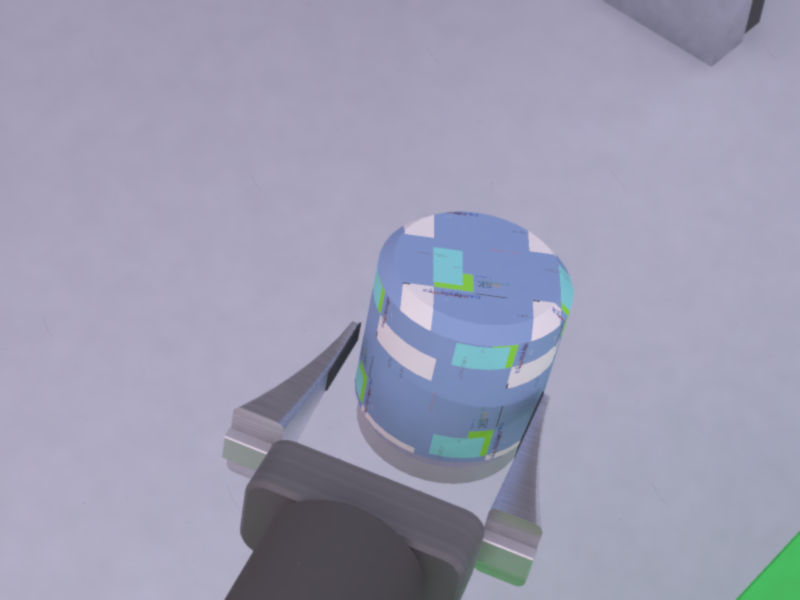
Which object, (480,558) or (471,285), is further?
(471,285)

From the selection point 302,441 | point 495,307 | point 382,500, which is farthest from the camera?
point 302,441

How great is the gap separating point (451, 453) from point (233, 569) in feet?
3.698

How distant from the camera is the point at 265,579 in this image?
0.526 m

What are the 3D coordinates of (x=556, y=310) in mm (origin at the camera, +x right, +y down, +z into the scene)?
(65, 4, 626)

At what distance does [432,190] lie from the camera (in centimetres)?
209.2

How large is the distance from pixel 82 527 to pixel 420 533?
1.277 metres

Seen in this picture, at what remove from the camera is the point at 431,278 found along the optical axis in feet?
2.053

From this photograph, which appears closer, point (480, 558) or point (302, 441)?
point (480, 558)

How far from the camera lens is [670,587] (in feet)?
5.640

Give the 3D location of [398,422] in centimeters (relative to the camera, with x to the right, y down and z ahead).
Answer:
(-0.1, 5.3, 65.1)

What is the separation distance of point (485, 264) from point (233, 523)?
46.73 inches

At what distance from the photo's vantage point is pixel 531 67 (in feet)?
7.359

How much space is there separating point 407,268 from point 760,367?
1361 millimetres

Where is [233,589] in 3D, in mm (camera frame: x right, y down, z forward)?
(-59, 103, 535)

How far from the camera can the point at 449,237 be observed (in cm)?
64.8

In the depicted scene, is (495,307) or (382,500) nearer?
(382,500)

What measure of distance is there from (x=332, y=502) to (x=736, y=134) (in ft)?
5.623

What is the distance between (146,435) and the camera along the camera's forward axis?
184.4 cm

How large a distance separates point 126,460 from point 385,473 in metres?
0.313

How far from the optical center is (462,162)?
6.970ft

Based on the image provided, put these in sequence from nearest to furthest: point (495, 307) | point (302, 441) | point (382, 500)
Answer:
point (382, 500), point (495, 307), point (302, 441)

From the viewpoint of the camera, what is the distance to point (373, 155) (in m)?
2.132
